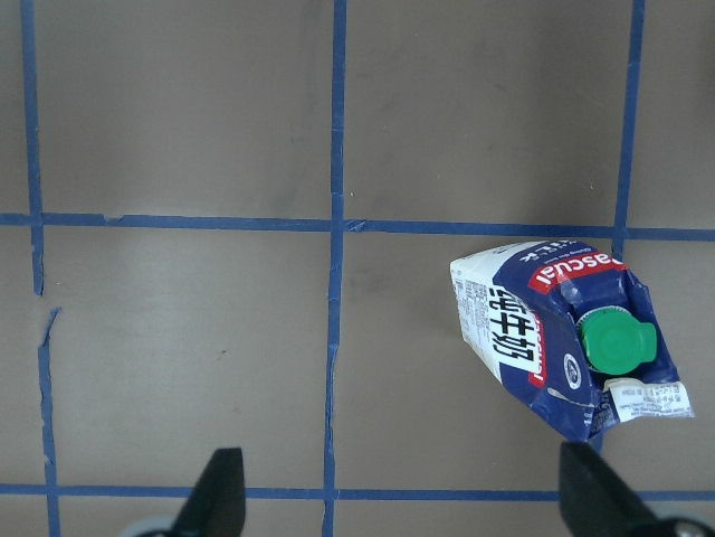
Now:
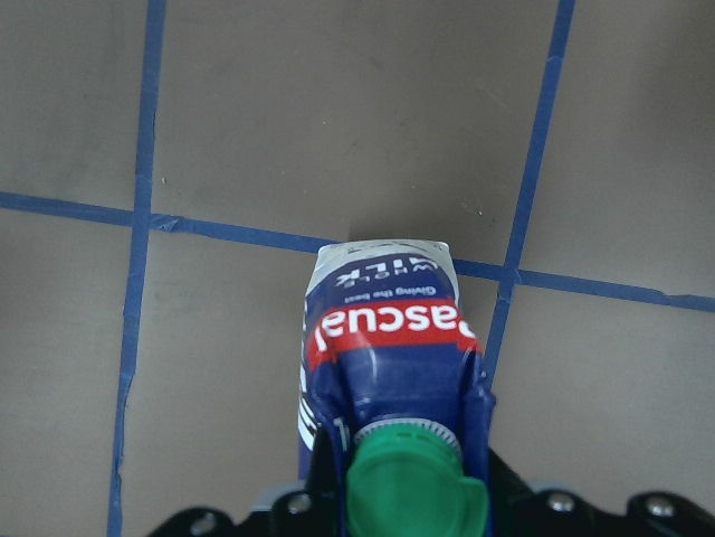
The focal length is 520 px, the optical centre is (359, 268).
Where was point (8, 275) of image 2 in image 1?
[243, 279]
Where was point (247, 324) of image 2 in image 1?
[420, 296]
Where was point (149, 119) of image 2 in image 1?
[338, 150]
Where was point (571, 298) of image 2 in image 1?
[670, 245]
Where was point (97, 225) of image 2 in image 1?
[306, 233]
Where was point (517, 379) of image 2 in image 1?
hidden
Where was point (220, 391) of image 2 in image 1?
[404, 350]
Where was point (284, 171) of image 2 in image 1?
[439, 176]
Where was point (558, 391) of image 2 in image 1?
[669, 321]
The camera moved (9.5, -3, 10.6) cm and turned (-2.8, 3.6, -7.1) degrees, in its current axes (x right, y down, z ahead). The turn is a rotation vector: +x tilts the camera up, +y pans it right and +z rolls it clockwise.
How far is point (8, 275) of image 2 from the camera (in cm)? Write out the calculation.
In image 1: (243, 279)
Lens distortion: small
Corrected for the turn = (243, 279) rotated by (2.8, -3.6, 7.1) degrees = (209, 237)
Shift in x = 209 − 8 = 201 px
Pixels from centre = 209 − 359 = -150 px
Depth = (focal length × move right − pixels from centre × move ahead) ÷ shift = (520 × 9.5 − (-150) × 10.6) ÷ 201 = (4940 − (-1590)) ÷ 201 = 6530 ÷ 201 = 32.5 cm
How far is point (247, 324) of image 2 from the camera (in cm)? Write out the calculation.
In image 1: (420, 296)
Lens distortion: small
Corrected for the turn = (420, 296) rotated by (2.8, -3.6, 7.1) degrees = (385, 276)
Shift in x = 385 − 247 = 138 px
Pixels from centre = 385 − 359 = 26 px
Depth = (focal length × move right − pixels from centre × move ahead) ÷ shift = (520 × 9.5 − 26 × 10.6) ÷ 138 = (4940 − 275.6) ÷ 138 = 4664.4 ÷ 138 = 33.8 cm
